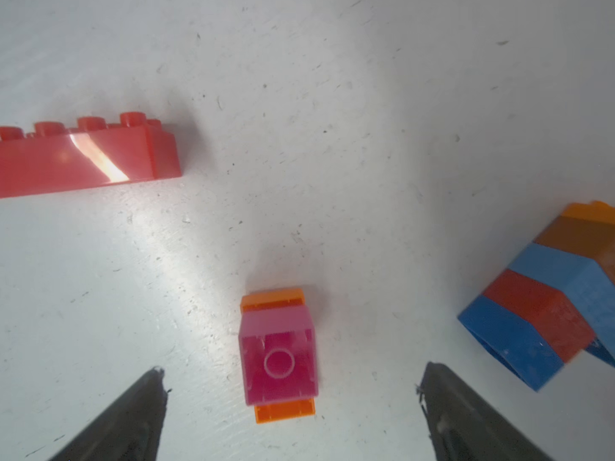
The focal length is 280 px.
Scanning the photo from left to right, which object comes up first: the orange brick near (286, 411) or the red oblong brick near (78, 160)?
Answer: The red oblong brick
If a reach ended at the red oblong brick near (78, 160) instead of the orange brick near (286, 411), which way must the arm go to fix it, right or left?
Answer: Right
